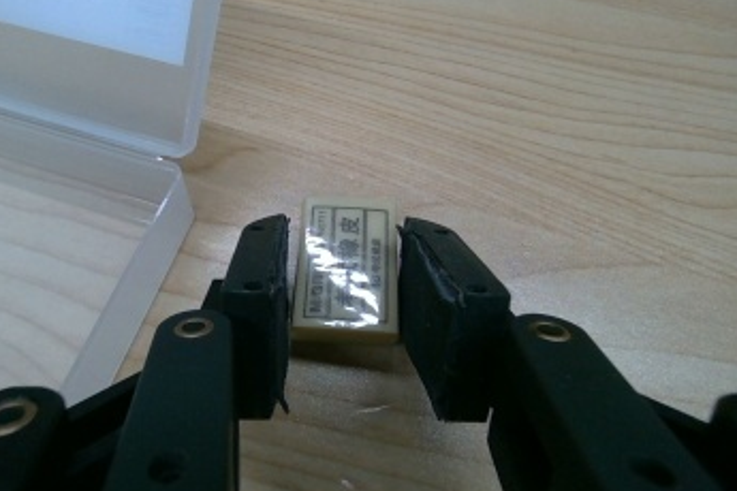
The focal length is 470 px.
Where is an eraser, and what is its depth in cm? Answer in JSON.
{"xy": [347, 304], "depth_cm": 9.0}
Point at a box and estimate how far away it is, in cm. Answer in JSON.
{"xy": [33, 84], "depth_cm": 11.5}
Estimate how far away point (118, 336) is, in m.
0.105
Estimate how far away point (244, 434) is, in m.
0.100
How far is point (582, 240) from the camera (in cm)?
12.2
